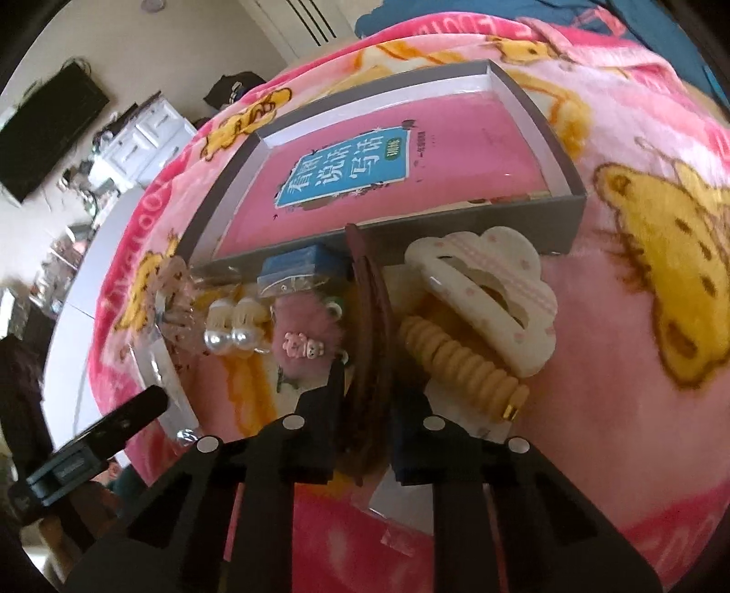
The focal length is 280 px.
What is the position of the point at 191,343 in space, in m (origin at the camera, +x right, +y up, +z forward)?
(-0.117, -0.030, 0.164)

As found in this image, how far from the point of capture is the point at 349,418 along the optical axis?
0.319 ft

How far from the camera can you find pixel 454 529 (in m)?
0.040

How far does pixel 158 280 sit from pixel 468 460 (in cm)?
22.3

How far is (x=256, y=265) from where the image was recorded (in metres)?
0.175

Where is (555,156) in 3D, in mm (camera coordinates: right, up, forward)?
(109, 81, 115)

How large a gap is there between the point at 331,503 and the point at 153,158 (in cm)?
158.6

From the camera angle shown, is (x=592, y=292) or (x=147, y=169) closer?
(x=592, y=292)

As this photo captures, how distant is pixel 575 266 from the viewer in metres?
0.114

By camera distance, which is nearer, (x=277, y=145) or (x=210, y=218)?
(x=210, y=218)

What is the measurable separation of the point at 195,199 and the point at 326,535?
0.452 metres

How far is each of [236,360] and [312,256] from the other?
0.096m

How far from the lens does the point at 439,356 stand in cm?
10.5

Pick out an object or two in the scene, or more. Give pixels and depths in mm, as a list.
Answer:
- fluffy pink clip (303, 342): 121 mm
- ribbed yellow clip (461, 365): 98 mm
- brown clip (372, 319): 106 mm
- pink book (410, 164): 193 mm
- white card (402, 507): 86 mm
- box (455, 221): 117 mm

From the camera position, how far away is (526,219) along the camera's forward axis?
4.21 inches

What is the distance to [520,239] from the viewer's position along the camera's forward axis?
96mm

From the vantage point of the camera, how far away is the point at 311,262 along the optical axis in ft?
0.445

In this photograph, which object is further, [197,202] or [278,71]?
[278,71]
